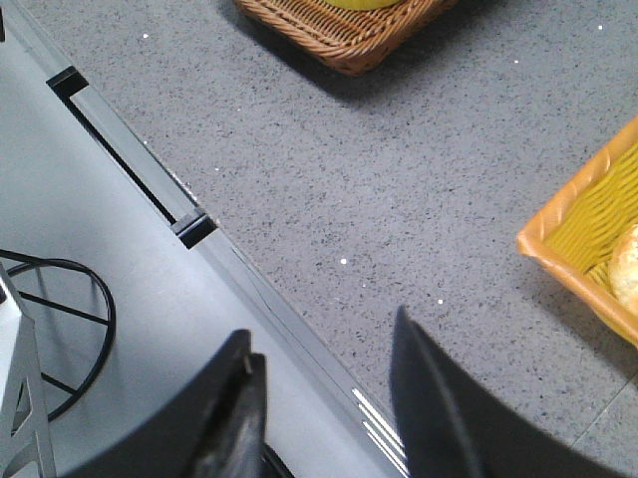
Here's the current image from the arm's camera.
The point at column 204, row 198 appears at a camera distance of 0.399 metres.
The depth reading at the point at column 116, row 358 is 1.241 metres.
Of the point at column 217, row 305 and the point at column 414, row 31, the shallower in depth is the point at column 414, row 31.
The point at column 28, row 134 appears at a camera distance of 1.666 metres.
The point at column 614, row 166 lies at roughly 0.296 metres from the camera.
